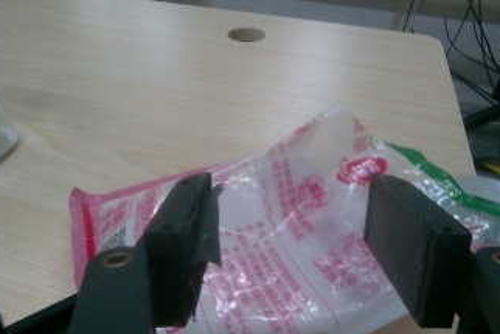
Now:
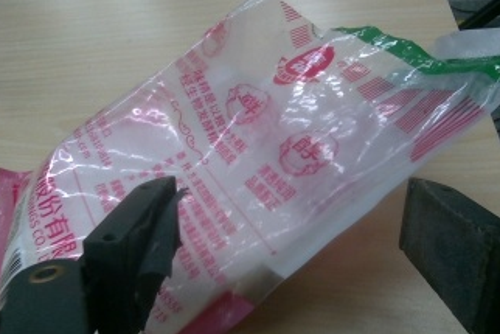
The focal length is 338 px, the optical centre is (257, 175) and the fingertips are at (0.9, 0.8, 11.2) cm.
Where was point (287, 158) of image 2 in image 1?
[351, 250]
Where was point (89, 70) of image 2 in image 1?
[147, 107]
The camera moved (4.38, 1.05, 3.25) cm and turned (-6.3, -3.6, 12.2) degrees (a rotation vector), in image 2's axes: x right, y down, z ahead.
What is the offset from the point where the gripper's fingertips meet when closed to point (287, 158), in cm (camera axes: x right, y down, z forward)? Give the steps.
Same point in image 1: (351, 250)
Lens distortion: small
With the camera's turn undone = (351, 250) rotated by (6.3, 3.6, -12.2) degrees = (383, 189)
Disparity in x = 383 - 287 = 96 px
Pixels from centre = 383 - 257 = 126 px
Depth = (focal length * move right - pixels from centre * move ahead) / disparity = (338 * 4.38 - 126 * 3.25) / 96 = (1480.44 - 409.5) / 96 = 1070.94 / 96 = 11.2 cm
Right of the camera = (x - centre x) * depth / focal length = (287 - 257) * 11.2 / 338 = 1.0 cm
Down from the camera = (y - centre y) * depth / focal length = (158 - 175) * 11.2 / 338 = -0.6 cm
From the fingertips = (right, down, depth) - fingertips = (1.0, -0.6, 11.2) - (0.9, 0.8, 11.2) = (0.1, -1.4, 0.0) cm
Would closing now pinch that exact spot? maybe
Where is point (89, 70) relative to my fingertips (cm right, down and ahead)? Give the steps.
Same point in image 1: (147, 107)
Lens distortion: small
With the camera's turn undone = (147, 107) rotated by (6.3, 3.6, -12.2) degrees = (152, 92)
Disparity in x = 152 - 89 = 63 px
Pixels from centre = 152 - 257 = -105 px
Depth = (focal length * move right - pixels from centre * move ahead) / disparity = (338 * 4.38 - (-105) * 3.25) / 63 = (1480.44 - (-341.25)) / 63 = 1821.69 / 63 = 28.9 cm
Right of the camera = (x - centre x) * depth / focal length = (89 - 257) * 28.9 / 338 = -14.4 cm
Down from the camera = (y - centre y) * depth / focal length = (70 - 175) * 28.9 / 338 = -9.0 cm
From the fingertips = (right, down, depth) - fingertips = (-14.4, -9.0, 28.9) - (0.9, 0.8, 11.2) = (-15.3, -9.8, 17.7) cm
Would closing now pinch that exact spot? no
